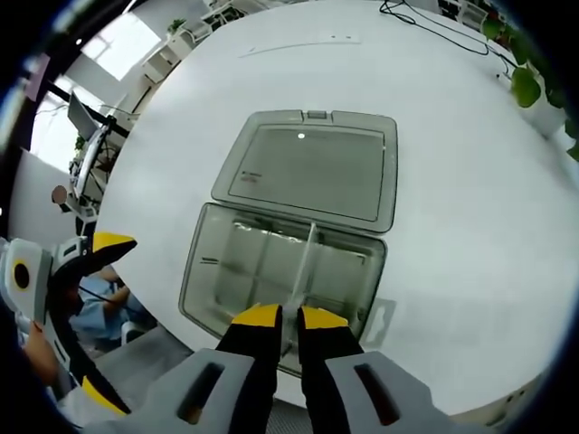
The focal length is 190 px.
How far does the point at 414,309 lie from the point of view of this shot?

5.1in.

Could you work out the distance between the point at 414,309 and the point at 305,329?

4.6in.

For the point at 305,329 and the point at 134,228, which is farther from the camera?

The point at 134,228.

The point at 221,87 and the point at 196,318: which is further from the camera?

The point at 221,87.

Estimate how far from the lens the point at 340,260 is.

6.3in.

